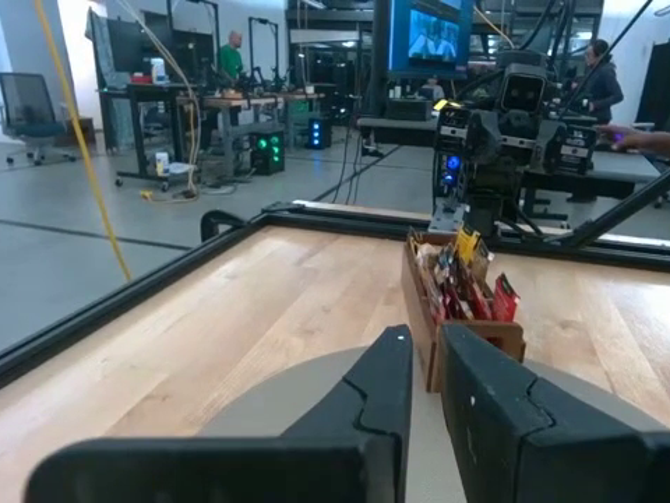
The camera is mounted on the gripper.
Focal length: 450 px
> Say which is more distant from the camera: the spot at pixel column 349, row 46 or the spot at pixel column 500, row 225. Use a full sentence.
Between the spot at pixel column 349, row 46 and the spot at pixel column 500, row 225, the greater distance from the camera belongs to the spot at pixel column 349, row 46.
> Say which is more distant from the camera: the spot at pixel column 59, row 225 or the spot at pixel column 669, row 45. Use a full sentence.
Between the spot at pixel column 59, row 225 and the spot at pixel column 669, row 45, the greater distance from the camera belongs to the spot at pixel column 669, row 45.
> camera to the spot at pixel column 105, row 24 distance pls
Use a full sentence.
Relative to the camera, the spot at pixel column 105, row 24 sits at a depth of 4.34 meters.
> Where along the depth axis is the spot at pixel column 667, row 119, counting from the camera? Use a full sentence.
In camera coordinates, the spot at pixel column 667, row 119 has a depth of 3.98 meters.
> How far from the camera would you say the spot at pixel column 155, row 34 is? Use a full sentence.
The range from the camera to the spot at pixel column 155, row 34 is 4.55 meters.
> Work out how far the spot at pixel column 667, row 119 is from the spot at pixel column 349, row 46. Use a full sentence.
In the real scene, the spot at pixel column 667, row 119 and the spot at pixel column 349, row 46 are separated by 3.32 meters, point to point.
